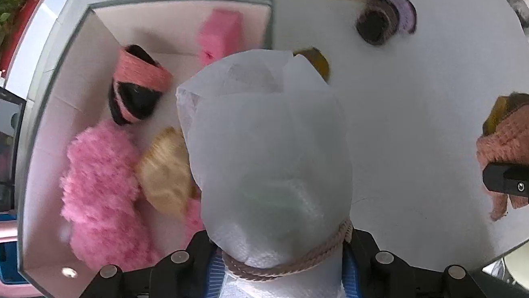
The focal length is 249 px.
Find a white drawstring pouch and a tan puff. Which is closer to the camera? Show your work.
White drawstring pouch: at (268, 160), depth ~ 8.1 cm
Tan puff: at (165, 173), depth ~ 20.3 cm
Compare the depths: 8.1 < 20.3
Closer to the camera: white drawstring pouch
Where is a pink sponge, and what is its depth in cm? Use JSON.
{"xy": [220, 32], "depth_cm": 18.3}
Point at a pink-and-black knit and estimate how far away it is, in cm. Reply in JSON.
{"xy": [135, 88], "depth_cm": 22.4}
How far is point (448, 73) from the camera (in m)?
0.28
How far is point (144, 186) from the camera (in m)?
0.21
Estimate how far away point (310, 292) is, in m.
0.09
